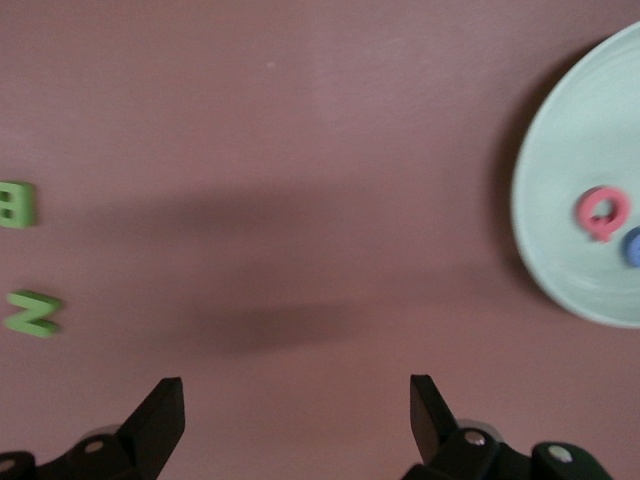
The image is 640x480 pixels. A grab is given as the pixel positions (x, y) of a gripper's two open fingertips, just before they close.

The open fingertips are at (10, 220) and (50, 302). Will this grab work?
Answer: No

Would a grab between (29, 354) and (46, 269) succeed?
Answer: Yes

